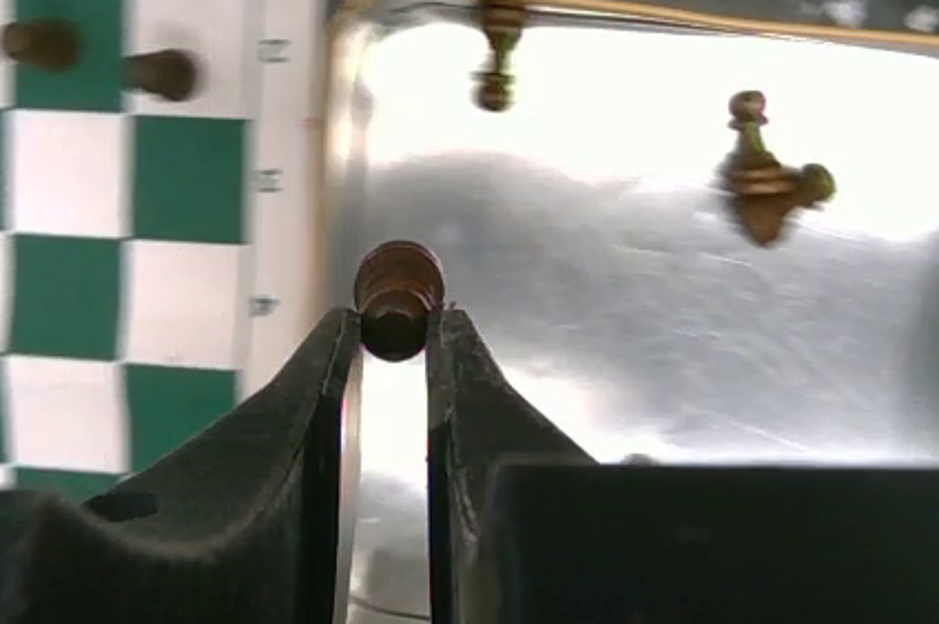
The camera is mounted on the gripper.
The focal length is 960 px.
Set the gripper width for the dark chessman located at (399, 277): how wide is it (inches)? About 0.6 inches.
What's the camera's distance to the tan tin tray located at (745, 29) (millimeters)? About 249 millimeters.
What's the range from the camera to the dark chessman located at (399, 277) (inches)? About 6.2 inches.
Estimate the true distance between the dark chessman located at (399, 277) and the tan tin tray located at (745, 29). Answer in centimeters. About 13.9 centimeters.
